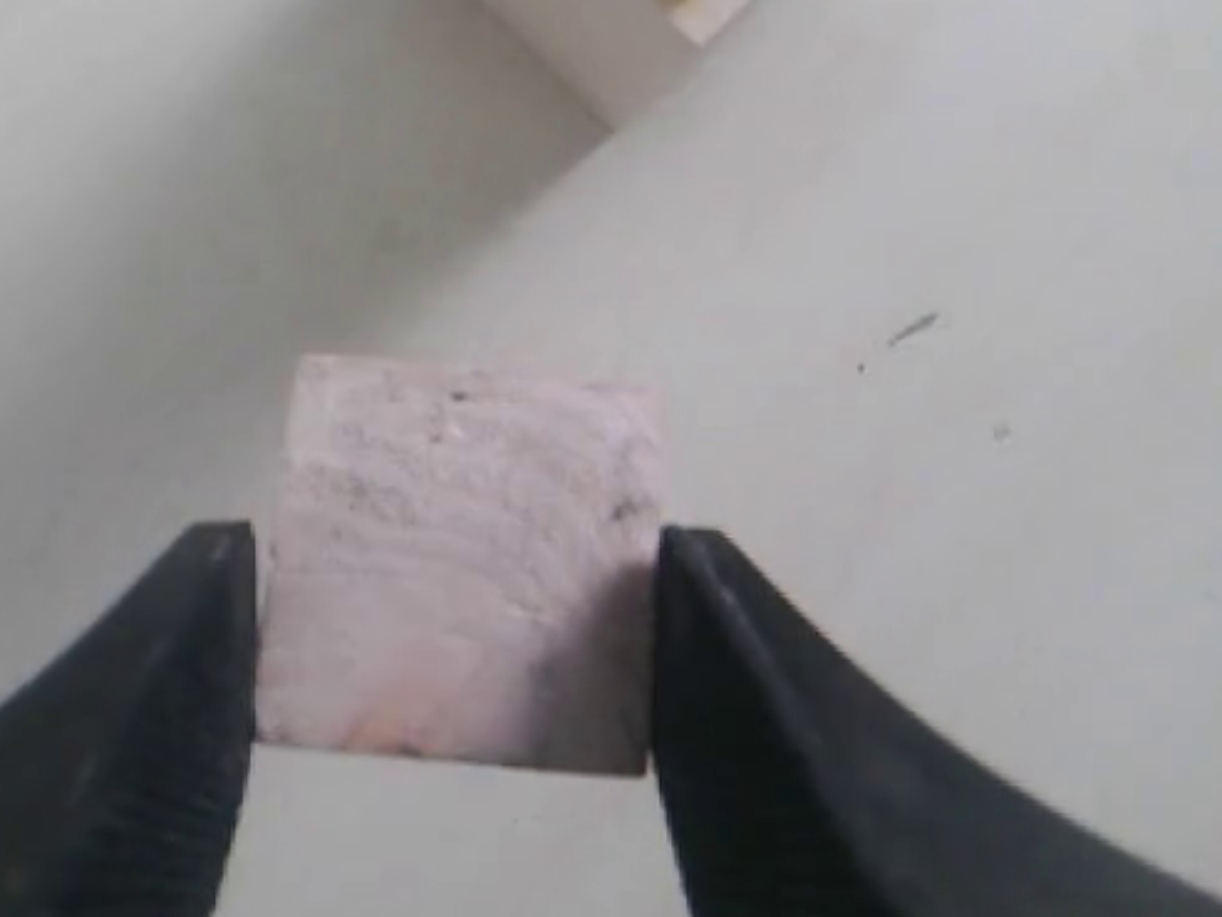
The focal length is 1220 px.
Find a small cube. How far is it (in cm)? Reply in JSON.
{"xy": [472, 514], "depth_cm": 12.2}
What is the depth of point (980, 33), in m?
0.300
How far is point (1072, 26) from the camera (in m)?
0.301
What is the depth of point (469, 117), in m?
0.292
